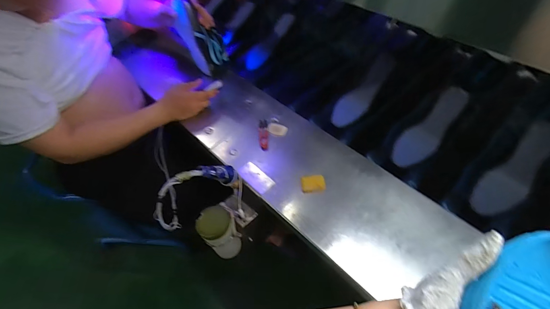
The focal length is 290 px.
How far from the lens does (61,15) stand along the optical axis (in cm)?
67.6

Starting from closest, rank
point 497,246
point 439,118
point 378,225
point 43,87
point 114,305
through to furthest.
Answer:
1. point 497,246
2. point 378,225
3. point 43,87
4. point 439,118
5. point 114,305

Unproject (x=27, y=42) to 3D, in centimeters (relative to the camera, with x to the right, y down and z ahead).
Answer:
(-51.6, -23.4, 61.4)

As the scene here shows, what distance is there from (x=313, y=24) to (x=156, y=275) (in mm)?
1218

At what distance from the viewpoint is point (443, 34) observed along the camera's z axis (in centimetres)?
85.6

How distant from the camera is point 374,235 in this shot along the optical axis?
568 millimetres

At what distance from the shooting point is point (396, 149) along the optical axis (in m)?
0.73

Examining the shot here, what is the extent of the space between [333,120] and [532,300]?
1.964 feet

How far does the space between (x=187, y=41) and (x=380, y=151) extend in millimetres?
597

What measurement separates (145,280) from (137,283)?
35 mm

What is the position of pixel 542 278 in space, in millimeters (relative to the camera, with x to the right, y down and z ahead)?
(257, 119, 283)

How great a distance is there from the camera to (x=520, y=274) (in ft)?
0.94

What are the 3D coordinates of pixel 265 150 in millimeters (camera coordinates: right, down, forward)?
(-22, -9, 730)

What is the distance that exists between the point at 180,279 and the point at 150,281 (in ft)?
0.47

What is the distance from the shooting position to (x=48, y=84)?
25.54 inches

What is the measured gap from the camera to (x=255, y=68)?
3.375 ft

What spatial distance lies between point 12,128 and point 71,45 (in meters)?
0.23

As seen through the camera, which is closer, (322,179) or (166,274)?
(322,179)

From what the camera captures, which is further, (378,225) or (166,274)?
(166,274)

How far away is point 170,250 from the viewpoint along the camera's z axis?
1.27m

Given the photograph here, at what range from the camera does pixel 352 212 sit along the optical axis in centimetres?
59.8

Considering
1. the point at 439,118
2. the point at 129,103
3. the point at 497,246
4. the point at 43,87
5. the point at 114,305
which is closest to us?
the point at 497,246

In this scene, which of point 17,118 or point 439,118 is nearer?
point 17,118
